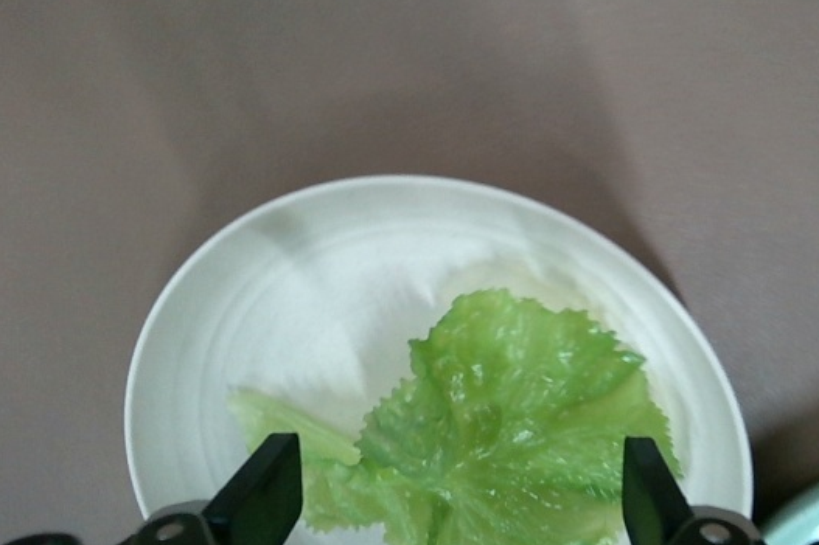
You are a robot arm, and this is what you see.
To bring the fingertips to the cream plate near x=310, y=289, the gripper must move 5.9 cm left, 4.2 cm up and 5.8 cm forward.
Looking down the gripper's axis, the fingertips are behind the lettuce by 5.1 cm.
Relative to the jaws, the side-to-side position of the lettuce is 1.2 cm right.
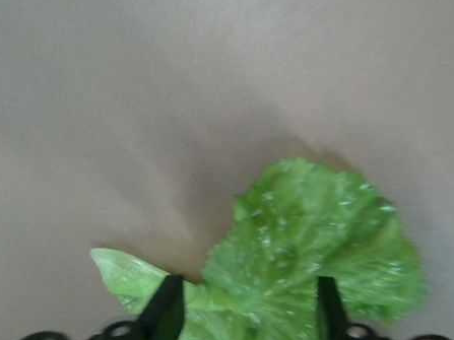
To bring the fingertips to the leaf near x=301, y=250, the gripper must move 2.4 cm right, 1.5 cm up and 3.4 cm forward.
